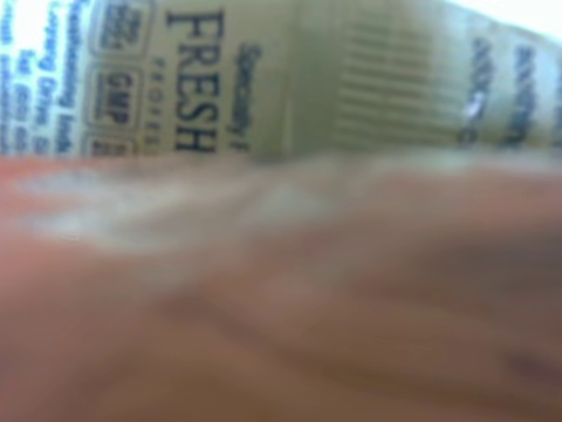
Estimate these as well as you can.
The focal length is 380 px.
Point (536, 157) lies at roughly 0.114 m from the camera.
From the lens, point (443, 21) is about 0.111 m away.
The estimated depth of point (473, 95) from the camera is 0.112 m.
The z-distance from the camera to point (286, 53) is 0.111 m.
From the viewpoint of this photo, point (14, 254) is 0.107 m away.
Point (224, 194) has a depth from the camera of 0.115 m.
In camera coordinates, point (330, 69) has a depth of 0.111 m.
